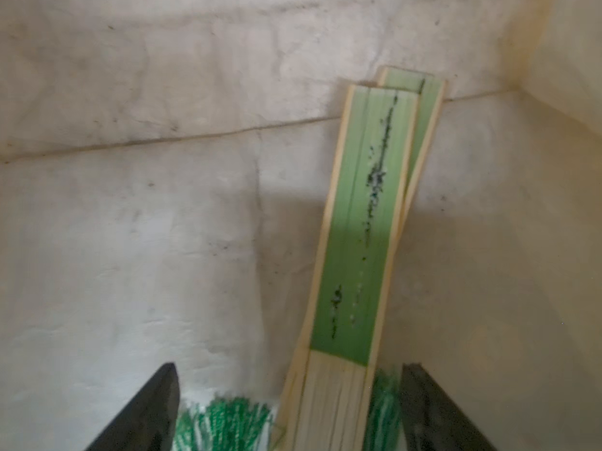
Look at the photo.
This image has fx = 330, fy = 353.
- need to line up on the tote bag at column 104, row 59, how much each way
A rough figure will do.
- Left 9 cm and up 7 cm
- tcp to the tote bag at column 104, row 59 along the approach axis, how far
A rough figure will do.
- Around 9 cm
